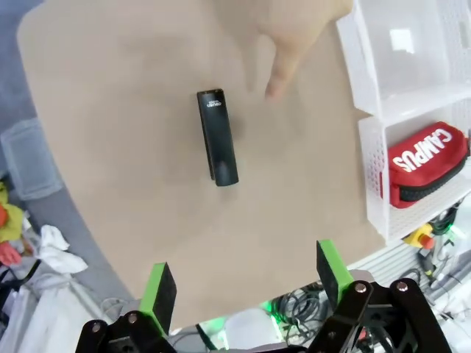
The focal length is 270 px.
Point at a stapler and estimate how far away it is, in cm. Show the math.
Position in the image: (217, 137)
Opposite edges: (210, 89), (226, 185)
Apparent span = √((226 - 210)² + (185 - 89)²) = 97 px
Actual span ≈ 11.3 cm
Distance = focal length · actual span / apparent span = 270 · 11.3 / 97 = 31.5 cm
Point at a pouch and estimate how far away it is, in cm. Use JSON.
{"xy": [430, 162], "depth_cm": 36.5}
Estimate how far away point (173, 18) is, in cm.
28.0
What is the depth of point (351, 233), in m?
0.460
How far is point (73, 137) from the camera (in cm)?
30.5
